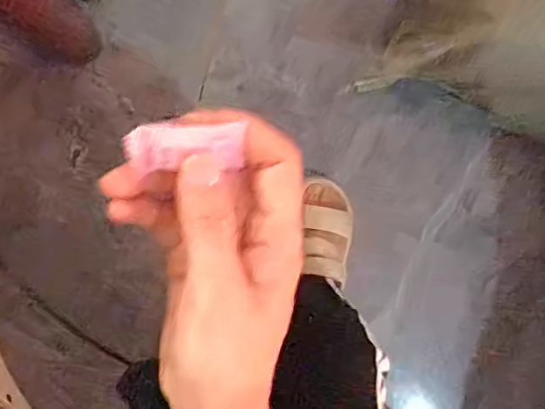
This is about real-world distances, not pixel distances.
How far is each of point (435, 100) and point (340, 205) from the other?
0.217 meters

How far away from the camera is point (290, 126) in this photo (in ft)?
2.751

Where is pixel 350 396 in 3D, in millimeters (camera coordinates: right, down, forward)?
(64, 159, 437)

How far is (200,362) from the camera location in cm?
20.5

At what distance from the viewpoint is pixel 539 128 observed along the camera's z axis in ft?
2.650

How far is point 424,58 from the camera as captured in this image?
67.1 cm

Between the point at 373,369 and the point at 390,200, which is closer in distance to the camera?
the point at 373,369

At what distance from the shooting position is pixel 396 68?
0.688m

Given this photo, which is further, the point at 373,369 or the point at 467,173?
the point at 467,173

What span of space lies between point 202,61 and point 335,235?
352 mm

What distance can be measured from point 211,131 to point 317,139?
64.7 cm

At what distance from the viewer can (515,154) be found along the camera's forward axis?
0.833 m

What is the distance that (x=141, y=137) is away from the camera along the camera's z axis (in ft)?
0.649

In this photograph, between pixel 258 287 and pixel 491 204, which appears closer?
pixel 258 287

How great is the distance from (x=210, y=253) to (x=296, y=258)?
0.039 metres

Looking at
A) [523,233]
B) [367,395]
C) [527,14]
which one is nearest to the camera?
[367,395]

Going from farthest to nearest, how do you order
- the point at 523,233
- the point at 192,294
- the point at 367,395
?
the point at 523,233 → the point at 367,395 → the point at 192,294

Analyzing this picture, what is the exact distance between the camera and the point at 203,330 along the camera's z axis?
0.669ft

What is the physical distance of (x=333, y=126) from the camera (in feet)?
2.755

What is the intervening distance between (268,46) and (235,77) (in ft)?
0.232

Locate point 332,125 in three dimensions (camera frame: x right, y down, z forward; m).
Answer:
(0.095, -0.126, 0.840)

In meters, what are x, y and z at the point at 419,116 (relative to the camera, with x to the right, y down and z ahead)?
(0.235, -0.142, 0.852)

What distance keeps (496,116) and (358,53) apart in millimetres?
250
